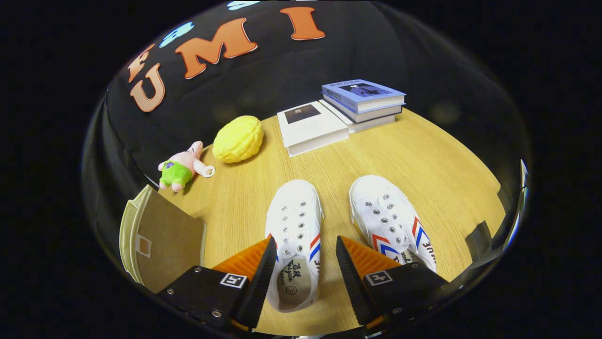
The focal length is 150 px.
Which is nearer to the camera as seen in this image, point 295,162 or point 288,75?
point 295,162

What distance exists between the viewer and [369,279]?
6.2 cm

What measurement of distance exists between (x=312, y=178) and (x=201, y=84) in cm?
70.7

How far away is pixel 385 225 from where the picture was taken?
0.532 ft

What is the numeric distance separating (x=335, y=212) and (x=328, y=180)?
0.256 feet

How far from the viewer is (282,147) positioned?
1.345 feet

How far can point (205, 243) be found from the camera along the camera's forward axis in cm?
25.1

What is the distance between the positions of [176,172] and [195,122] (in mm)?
407

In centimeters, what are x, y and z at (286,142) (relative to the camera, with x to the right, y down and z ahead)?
(-4.6, -9.3, 36.3)

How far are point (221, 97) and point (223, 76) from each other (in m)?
0.12

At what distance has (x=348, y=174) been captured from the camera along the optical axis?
0.28 meters

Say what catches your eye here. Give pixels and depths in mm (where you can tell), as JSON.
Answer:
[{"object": "storage box", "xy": [162, 238]}, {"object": "white book", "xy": [311, 126], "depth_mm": 387}, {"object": "wooden table", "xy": [414, 155], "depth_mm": 267}, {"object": "yellow plush", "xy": [239, 139], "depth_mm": 353}]

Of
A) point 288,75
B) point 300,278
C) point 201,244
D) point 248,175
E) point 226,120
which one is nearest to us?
point 300,278

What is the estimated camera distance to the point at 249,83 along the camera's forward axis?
0.54 m

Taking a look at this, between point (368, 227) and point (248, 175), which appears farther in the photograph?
point (248, 175)

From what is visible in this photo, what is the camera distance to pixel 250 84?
53.8cm

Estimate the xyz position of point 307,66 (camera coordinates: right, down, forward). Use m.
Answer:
(0.009, -0.568, 0.525)

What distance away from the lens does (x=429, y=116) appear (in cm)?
68.1
